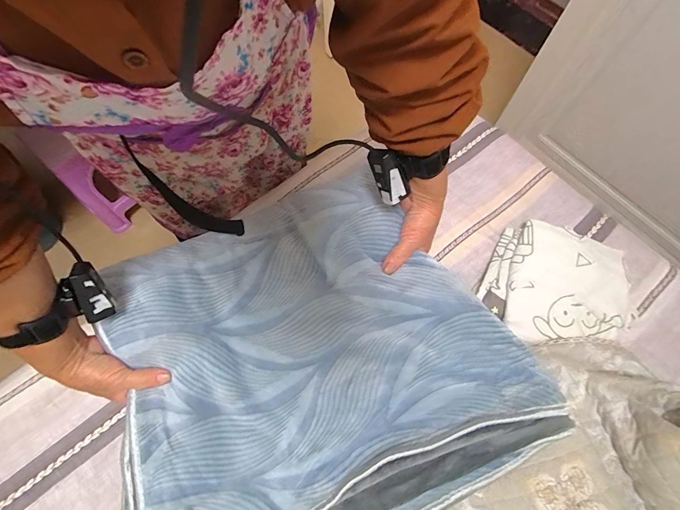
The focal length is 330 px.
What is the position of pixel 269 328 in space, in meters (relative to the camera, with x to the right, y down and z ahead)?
(-0.099, 0.103, 0.466)

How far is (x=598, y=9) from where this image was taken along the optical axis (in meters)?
0.770

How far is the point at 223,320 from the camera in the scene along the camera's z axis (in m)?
0.467

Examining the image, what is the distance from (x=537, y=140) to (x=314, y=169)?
2.655 ft

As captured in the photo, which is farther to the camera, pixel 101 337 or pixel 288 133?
pixel 288 133

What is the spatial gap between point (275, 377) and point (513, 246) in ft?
1.469

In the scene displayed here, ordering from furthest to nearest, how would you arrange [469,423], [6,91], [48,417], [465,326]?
[48,417] > [465,326] > [469,423] > [6,91]

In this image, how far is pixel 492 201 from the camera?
2.153 ft

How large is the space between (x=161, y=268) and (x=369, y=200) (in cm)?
31.6

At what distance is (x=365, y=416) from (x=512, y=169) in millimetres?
564

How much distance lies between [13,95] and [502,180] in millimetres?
708

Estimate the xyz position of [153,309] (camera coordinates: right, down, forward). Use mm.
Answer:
(-247, 72, 441)

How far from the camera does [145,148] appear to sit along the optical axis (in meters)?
0.449

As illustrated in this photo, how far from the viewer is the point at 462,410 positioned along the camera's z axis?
14.92 inches

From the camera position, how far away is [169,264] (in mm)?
487

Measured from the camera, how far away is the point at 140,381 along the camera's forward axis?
0.429 metres

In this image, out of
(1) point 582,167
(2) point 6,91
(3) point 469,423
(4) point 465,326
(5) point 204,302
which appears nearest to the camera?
(2) point 6,91

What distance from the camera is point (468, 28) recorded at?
0.284 meters

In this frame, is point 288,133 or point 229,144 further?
point 288,133

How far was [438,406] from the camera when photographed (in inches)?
15.32

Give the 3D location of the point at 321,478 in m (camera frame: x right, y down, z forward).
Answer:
(-0.022, 0.261, 0.390)

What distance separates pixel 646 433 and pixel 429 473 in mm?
264
